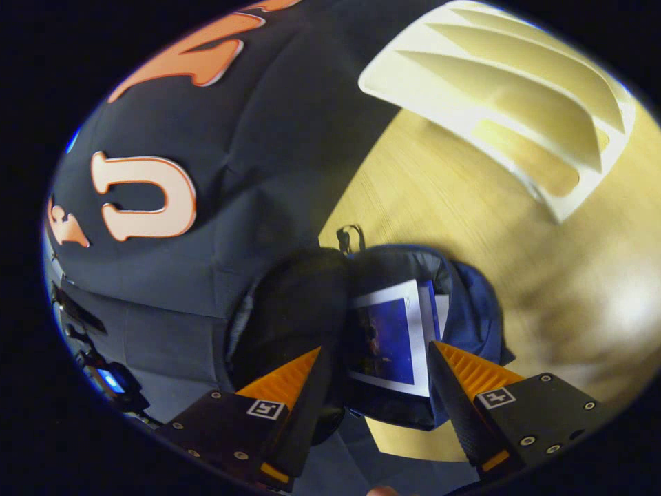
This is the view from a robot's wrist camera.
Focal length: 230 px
Estimate the camera's range to the bag at (476, 311). In meters, please. -> Roughly 0.182 m
Estimate the camera's range to the surface at (269, 256). In meters, please. -> Roughly 0.688 m
Estimate the camera's range to the surface at (311, 169). In meters, please. -> Roughly 0.481 m
Estimate the camera's range to the surface at (443, 250). In meters, please. -> Roughly 0.286 m
Estimate the camera's range to the surface at (348, 108). In meters, please. -> Roughly 0.361 m
Estimate the camera's range to the surface at (191, 222). In meters, please. -> Roughly 0.464 m
